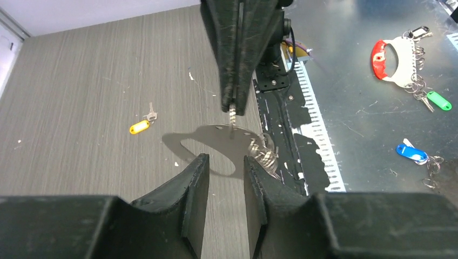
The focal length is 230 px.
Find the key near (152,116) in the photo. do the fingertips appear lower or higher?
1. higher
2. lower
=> 2
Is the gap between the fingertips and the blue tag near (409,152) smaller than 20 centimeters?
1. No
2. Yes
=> 1
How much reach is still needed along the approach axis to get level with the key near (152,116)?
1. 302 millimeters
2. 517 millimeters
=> 1
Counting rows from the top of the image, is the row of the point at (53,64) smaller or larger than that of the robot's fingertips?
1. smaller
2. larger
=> 1
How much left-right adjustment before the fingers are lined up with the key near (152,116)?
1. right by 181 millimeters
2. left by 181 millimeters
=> 2
